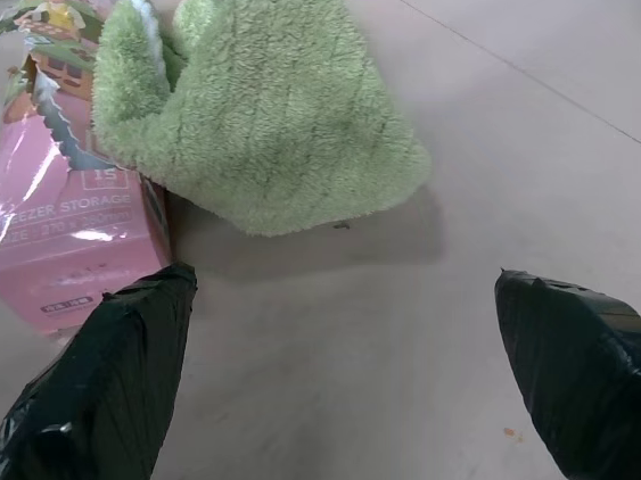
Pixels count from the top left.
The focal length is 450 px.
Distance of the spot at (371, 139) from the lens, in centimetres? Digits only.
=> 16.4
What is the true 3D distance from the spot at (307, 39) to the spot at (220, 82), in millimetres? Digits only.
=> 32
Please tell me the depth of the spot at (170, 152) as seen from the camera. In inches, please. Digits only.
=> 6.0
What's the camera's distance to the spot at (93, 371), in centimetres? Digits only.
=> 5.9
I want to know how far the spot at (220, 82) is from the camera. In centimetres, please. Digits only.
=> 14.5
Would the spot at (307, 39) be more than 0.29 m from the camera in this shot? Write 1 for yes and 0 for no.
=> 0
